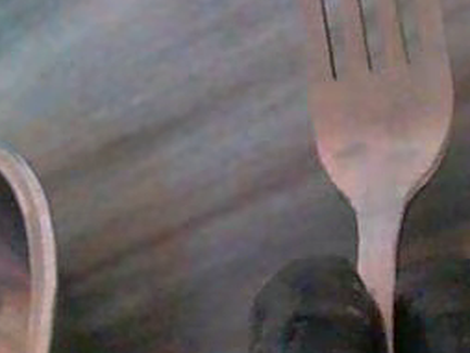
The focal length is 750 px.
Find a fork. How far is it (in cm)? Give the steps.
Pixel: (383, 106)
Opposite edges: (319, 154), (446, 139)
Apparent size = sqrt((446 - 319)^2 + (154 - 139)^2) = 128 px
True size: about 2.0 cm
Depth = focal length * true size / apparent size = 750 * 2.0 / 128 = 11.7 cm
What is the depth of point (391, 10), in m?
0.12
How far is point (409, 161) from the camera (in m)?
0.12
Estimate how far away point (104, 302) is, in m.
0.17
